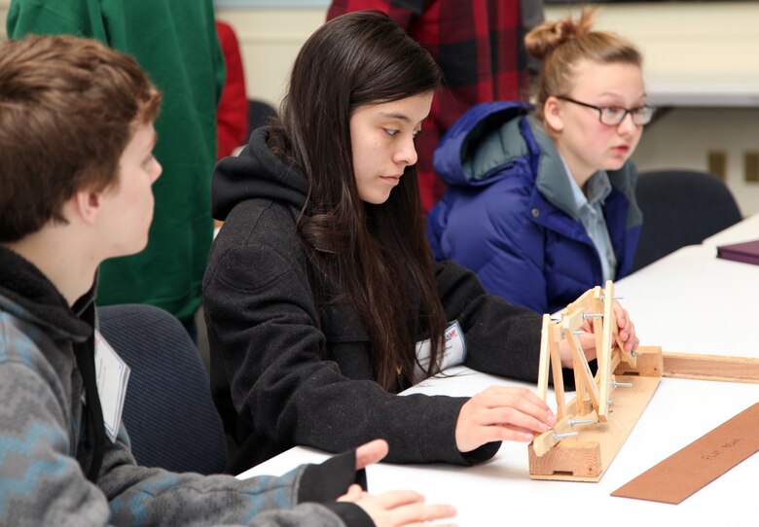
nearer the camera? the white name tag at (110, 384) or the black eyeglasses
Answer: white name tag
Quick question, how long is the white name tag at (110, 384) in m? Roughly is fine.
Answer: 0.1
